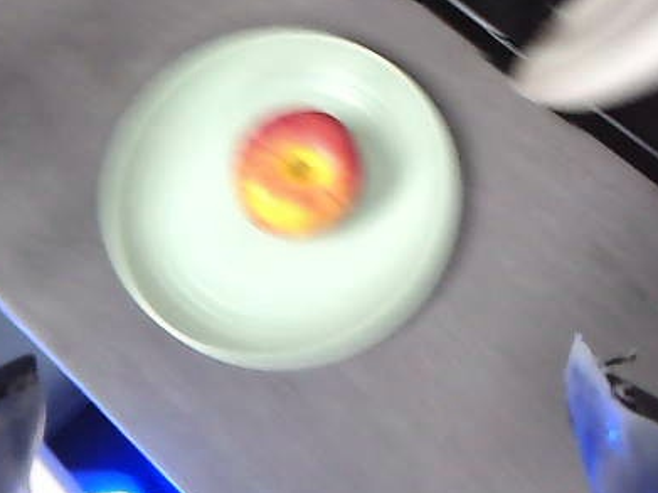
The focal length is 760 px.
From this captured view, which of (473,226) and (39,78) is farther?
(39,78)

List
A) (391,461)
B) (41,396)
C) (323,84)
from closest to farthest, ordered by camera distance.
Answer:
(41,396) < (391,461) < (323,84)

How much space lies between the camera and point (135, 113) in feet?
1.540

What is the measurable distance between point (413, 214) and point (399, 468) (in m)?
0.142

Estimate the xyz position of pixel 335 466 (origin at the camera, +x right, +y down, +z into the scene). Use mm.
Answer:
(4, 122, 424)

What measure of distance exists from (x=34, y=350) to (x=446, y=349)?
24.3 cm

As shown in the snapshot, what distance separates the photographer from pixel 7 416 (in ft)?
0.336

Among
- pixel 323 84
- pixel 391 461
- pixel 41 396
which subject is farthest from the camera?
pixel 323 84

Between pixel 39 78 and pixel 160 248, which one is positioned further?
pixel 39 78

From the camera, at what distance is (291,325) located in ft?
1.415

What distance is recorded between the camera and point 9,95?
47.7 centimetres

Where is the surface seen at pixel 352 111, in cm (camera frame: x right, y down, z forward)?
(1.4, -8.2, 45.8)

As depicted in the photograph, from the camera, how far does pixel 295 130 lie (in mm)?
390

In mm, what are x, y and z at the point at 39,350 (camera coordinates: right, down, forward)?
(-172, 62, 451)

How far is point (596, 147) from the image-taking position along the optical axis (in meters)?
0.447

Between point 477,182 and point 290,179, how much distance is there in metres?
0.124

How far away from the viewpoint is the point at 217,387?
43.6 centimetres

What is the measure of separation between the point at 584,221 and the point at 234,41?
23.0 centimetres

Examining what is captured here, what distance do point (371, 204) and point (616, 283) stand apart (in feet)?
0.476

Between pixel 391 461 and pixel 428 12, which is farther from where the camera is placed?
pixel 428 12

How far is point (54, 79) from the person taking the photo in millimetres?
477

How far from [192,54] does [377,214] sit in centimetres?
15.6

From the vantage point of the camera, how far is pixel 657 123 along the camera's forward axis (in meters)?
0.437
